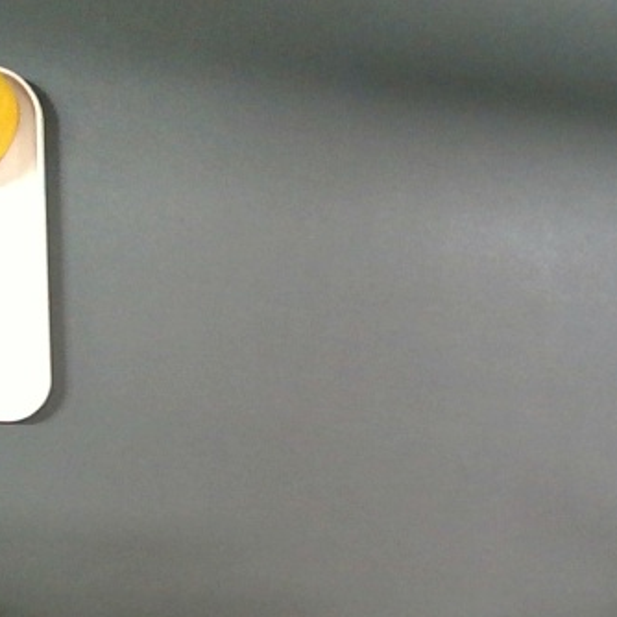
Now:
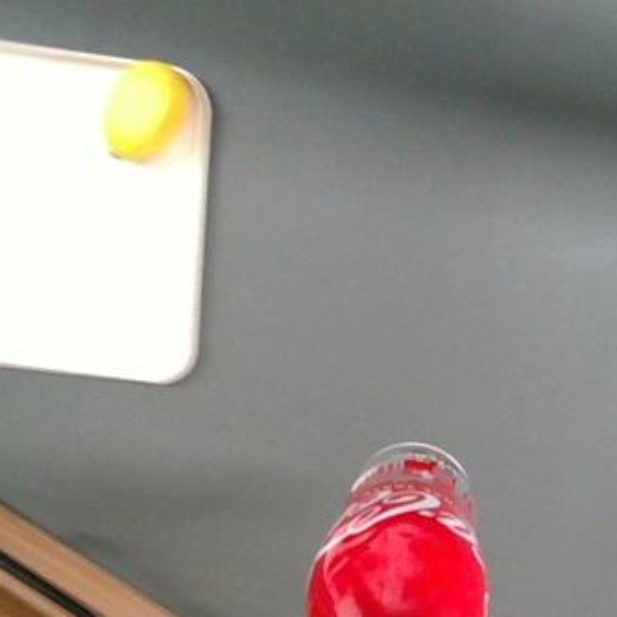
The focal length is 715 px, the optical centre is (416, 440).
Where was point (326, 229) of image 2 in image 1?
[184, 236]
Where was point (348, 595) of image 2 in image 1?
moved
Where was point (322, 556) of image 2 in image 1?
moved
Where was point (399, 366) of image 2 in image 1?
[280, 380]
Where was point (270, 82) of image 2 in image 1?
[107, 78]
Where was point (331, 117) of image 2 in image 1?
[178, 112]
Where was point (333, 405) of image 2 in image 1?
[210, 429]
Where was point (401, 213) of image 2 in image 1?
[265, 211]
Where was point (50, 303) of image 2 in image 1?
out of view
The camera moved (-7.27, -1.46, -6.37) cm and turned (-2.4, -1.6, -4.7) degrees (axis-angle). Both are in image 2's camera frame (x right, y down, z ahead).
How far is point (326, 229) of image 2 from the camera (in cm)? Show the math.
Match in image 1: (184, 236)
Lens distortion: small
Corrected for the turn = (184, 236) rotated by (2.4, 1.6, 4.7) degrees = (222, 187)
Disparity in x = 222 - 326 = -104 px
Pixels from centre = 222 - 416 = -194 px
Depth = (focal length · move right - pixels from centre · move ahead) / disparity = (715 · (-7.27) - (-194) · (-6.37)) / (-104) = (-5198.05 - 1235.78) / (-104) = -6433.83 / (-104) = 61.9 cm
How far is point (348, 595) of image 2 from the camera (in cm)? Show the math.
Match in image 1: it moved, so can't triangulate
Depth by eye ≈ 15.9 cm
